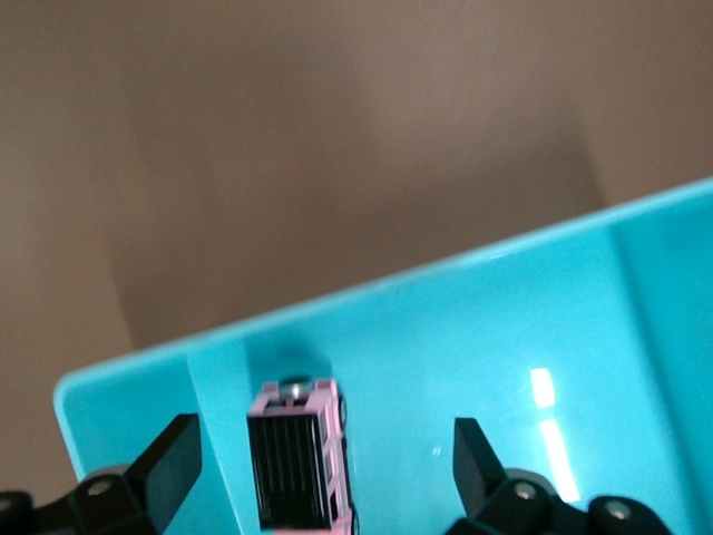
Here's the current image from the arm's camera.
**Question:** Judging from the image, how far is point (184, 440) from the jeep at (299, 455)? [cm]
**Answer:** 10.7

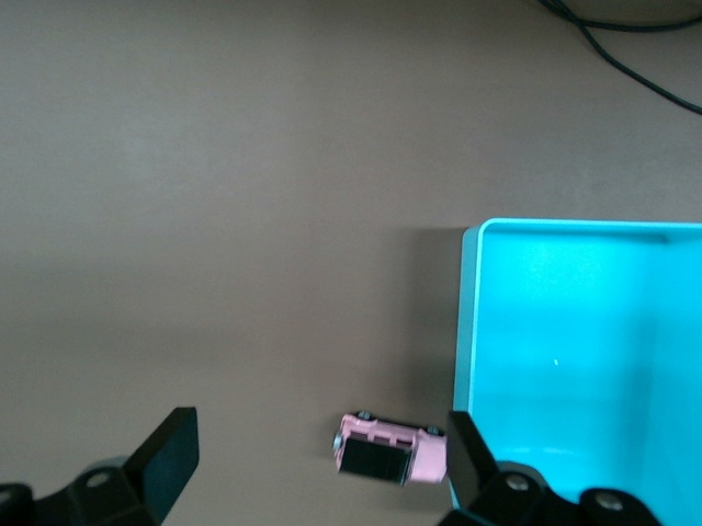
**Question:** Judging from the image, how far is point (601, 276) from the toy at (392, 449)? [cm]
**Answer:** 29.4

